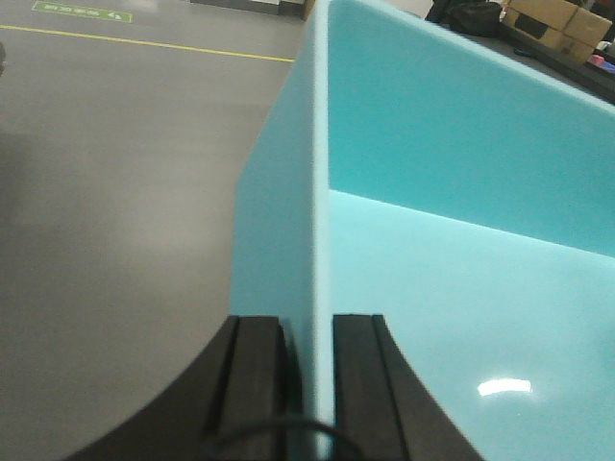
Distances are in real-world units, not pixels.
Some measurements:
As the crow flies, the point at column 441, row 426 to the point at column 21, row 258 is 62.6 inches.
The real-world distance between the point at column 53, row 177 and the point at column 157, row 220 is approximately 17.7 inches.
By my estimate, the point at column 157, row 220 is 65.5 inches from the camera.
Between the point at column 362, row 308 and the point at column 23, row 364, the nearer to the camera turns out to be the point at column 362, row 308.
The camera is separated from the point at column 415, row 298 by 9.8 inches.
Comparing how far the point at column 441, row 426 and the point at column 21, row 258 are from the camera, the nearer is the point at column 441, row 426.
